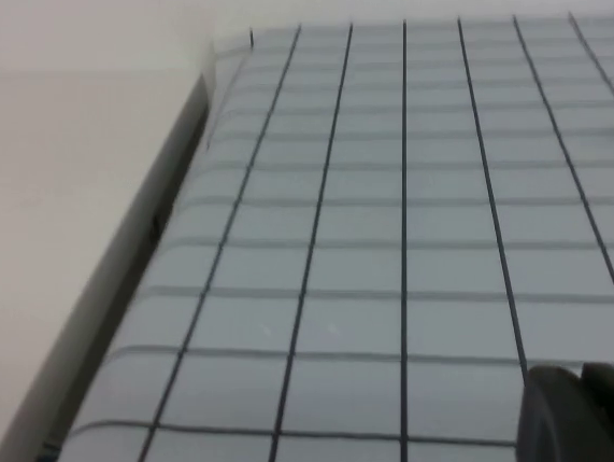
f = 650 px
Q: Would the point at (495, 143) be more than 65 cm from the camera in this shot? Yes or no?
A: No
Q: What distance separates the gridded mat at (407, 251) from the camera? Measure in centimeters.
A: 35.0 cm
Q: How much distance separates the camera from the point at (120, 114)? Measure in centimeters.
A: 58.5 cm
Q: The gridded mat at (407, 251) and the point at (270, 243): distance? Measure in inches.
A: 3.0 in
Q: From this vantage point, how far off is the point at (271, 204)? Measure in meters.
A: 0.399 m
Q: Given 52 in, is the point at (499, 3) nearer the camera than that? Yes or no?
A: Yes
